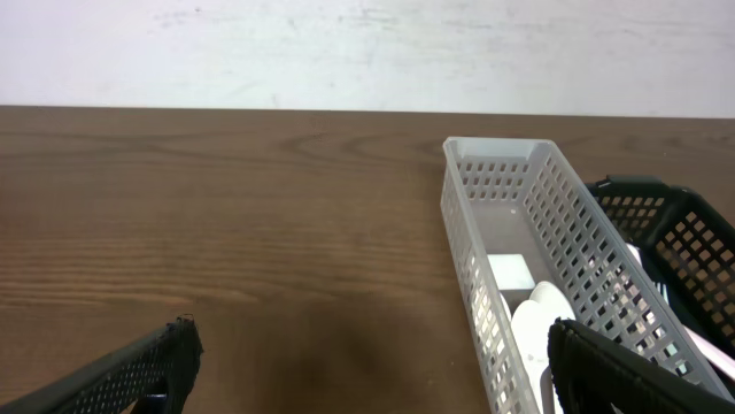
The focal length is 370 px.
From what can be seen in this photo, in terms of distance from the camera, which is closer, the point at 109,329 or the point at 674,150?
the point at 109,329

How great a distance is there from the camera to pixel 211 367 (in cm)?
30.2

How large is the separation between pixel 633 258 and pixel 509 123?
36.5 centimetres

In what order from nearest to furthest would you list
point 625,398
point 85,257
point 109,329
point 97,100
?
point 625,398
point 109,329
point 85,257
point 97,100

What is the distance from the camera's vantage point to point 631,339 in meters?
0.282

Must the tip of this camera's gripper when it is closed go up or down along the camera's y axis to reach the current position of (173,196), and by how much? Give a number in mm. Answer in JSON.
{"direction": "up", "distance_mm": 48}

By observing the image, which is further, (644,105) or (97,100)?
(644,105)

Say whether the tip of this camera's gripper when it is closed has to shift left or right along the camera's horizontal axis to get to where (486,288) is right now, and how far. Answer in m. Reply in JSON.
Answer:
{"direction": "right", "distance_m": 0.088}

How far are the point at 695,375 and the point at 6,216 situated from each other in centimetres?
63.2

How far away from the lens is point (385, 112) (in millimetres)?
604

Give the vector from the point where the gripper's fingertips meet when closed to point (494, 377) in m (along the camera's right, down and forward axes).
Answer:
(0.094, 0.093, 0.182)

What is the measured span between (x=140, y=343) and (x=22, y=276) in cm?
39.4

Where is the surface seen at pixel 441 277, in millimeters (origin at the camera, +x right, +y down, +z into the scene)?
(73, 71, 381)

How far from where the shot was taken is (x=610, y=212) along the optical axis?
38.7 cm

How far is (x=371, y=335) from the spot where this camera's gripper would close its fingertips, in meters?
0.249

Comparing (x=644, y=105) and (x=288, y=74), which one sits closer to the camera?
(x=288, y=74)

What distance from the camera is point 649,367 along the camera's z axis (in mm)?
66

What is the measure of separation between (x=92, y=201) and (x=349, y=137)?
32.9 centimetres

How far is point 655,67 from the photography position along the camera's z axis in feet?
1.910

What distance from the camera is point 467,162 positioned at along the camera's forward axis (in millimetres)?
415

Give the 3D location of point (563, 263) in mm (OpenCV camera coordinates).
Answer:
(192, 56, 369)

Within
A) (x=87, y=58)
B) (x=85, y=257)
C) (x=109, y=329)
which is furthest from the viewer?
(x=87, y=58)

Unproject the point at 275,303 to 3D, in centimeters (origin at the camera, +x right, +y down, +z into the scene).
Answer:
(-8.8, 8.9, 34.8)

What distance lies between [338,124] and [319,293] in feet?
0.981

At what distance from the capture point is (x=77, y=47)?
507 mm

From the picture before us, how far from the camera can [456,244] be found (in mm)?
372

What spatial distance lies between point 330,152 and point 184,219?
205 mm
